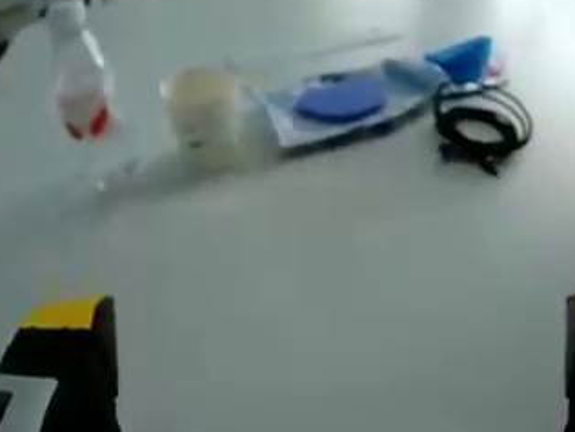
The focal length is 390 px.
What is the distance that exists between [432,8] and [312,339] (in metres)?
0.734

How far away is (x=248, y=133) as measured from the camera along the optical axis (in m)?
0.393

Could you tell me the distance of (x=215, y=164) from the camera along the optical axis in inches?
13.95

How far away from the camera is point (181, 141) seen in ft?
1.097

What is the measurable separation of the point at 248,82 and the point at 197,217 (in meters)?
0.228

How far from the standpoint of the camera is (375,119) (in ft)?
1.247

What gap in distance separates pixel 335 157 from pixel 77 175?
0.265 metres

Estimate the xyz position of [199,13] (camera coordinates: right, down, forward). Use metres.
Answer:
(-0.187, -0.389, 0.677)

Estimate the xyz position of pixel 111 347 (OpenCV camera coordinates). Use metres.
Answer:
(-0.051, 0.039, 0.099)

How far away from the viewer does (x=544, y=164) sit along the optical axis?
0.337m

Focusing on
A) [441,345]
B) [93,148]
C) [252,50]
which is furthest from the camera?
[252,50]

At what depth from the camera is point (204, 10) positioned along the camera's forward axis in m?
0.690

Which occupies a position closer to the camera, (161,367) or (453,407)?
(453,407)

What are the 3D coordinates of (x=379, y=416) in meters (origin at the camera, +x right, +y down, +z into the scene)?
(0.049, 0.121, 0.203)

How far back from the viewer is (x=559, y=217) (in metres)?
0.287

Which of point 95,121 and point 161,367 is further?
point 95,121

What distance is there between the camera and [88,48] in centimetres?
25.9

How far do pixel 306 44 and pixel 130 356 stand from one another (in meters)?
0.493

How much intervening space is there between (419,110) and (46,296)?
1.383 feet

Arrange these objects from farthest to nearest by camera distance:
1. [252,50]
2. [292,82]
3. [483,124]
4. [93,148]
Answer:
[252,50], [292,82], [483,124], [93,148]

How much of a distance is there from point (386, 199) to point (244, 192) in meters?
0.122

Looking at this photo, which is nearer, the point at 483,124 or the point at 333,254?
the point at 333,254

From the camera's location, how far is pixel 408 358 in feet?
0.742
